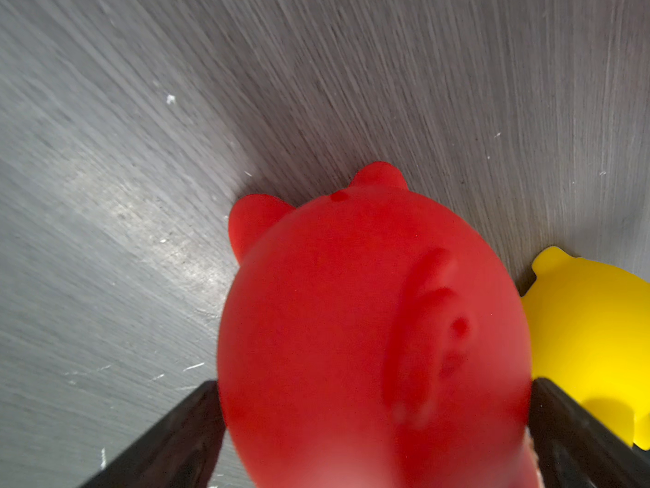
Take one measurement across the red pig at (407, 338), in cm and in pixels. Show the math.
Real size ≈ 8.6 cm
Opposite edges: (217, 348), (527, 332)
Apparent size = √((527 − 217)² + (348 − 332)²) = 310 px
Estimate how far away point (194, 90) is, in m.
0.11
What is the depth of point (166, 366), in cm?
16.5
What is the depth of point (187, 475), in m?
0.08
